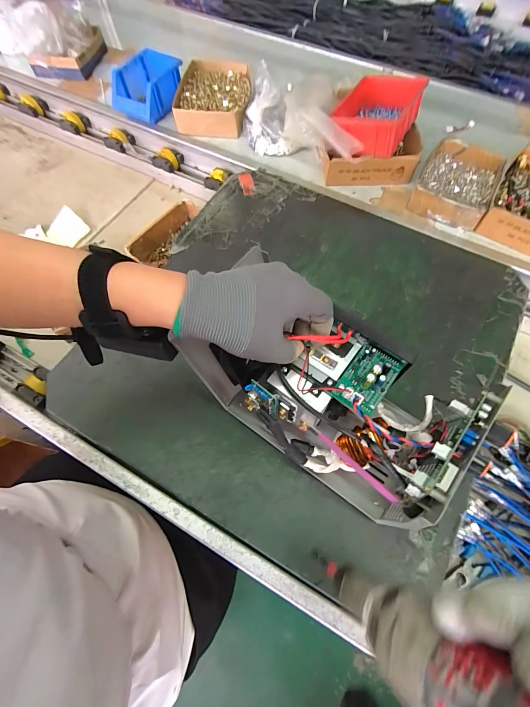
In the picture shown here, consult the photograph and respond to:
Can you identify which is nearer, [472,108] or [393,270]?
[393,270]

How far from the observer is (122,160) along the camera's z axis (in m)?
0.808

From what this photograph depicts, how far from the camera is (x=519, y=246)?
1.807 ft

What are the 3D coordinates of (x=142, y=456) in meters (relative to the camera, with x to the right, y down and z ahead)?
(-0.164, 0.141, 0.405)

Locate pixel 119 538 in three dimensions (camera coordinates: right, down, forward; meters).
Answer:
(-0.177, 0.229, 0.362)

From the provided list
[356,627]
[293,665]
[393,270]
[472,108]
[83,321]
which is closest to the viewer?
[83,321]

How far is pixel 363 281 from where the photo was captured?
540 millimetres

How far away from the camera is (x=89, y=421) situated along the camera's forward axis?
0.433 meters

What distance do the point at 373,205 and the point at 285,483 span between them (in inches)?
22.27

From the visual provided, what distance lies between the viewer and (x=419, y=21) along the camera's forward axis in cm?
110.9

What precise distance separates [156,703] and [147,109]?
1.052 m

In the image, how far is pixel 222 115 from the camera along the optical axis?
2.336ft

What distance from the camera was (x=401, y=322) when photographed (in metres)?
0.501

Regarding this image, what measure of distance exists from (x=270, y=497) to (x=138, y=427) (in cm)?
20.5

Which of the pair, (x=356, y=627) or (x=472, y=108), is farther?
(x=472, y=108)

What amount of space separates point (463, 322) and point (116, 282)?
1.661 feet

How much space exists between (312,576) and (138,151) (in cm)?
96.1

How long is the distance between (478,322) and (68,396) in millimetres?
643

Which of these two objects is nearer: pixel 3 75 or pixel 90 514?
pixel 90 514

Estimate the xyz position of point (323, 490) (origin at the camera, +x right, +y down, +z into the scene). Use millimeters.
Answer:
(77, 179, 376)

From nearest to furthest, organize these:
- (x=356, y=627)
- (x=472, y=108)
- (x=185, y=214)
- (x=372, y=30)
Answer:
(x=356, y=627) → (x=185, y=214) → (x=472, y=108) → (x=372, y=30)

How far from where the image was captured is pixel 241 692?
2.859 ft

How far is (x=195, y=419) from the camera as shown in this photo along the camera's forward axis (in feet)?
1.394
